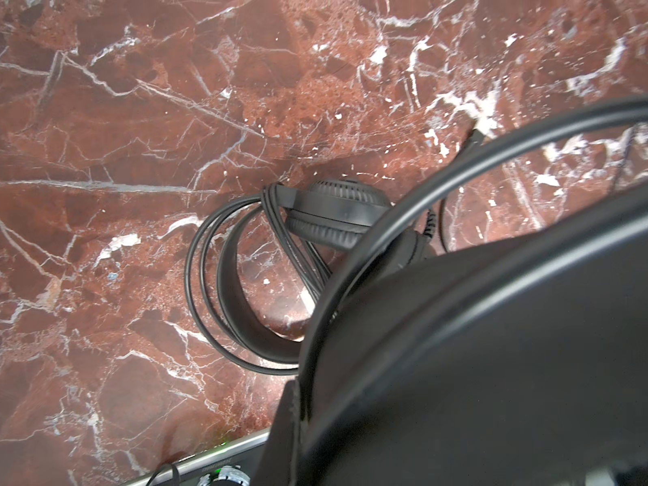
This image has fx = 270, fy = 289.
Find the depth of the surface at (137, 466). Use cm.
29 cm
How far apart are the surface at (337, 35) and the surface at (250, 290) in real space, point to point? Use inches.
11 in
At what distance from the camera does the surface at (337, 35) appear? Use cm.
30 cm
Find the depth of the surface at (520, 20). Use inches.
13 in
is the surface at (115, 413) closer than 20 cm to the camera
no
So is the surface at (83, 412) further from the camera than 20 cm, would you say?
yes
